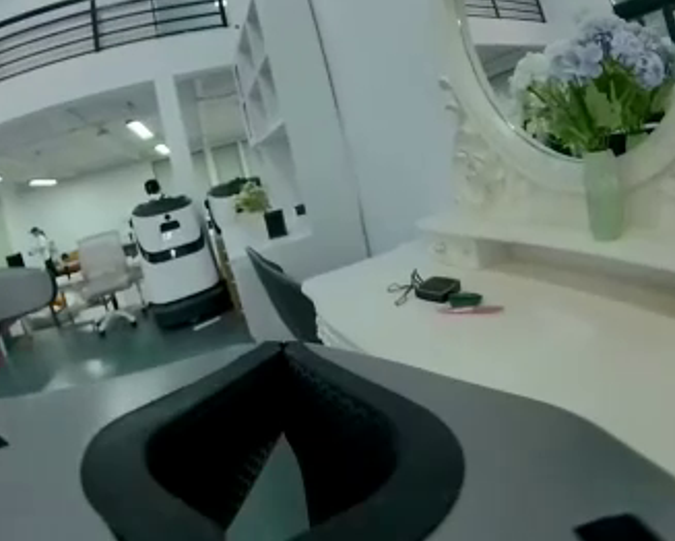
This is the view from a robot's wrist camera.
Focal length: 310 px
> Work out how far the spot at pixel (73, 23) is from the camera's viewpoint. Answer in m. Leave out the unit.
2.0
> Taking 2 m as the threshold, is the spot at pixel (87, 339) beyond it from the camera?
yes
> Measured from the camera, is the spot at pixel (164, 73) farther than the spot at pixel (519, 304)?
yes
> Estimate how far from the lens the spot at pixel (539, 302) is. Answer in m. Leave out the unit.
0.5
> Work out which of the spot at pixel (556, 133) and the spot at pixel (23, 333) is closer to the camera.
spot at pixel (556, 133)
